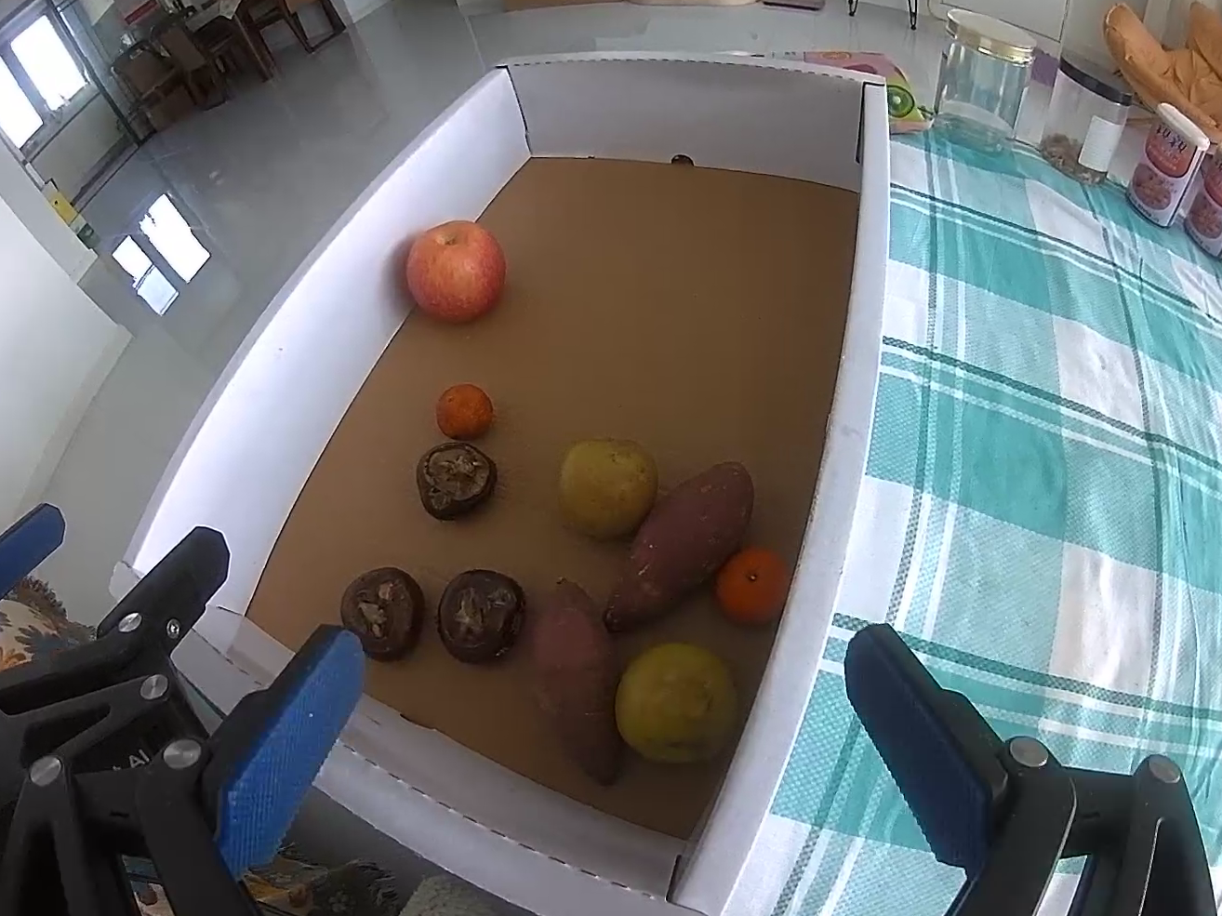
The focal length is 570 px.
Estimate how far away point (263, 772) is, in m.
0.067
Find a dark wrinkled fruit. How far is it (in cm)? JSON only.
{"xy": [481, 611], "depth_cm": 25.2}
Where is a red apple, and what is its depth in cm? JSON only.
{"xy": [455, 262], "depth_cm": 32.9}
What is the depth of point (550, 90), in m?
0.392
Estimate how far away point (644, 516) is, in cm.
26.0
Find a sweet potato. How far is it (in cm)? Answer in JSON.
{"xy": [693, 531], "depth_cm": 24.3}
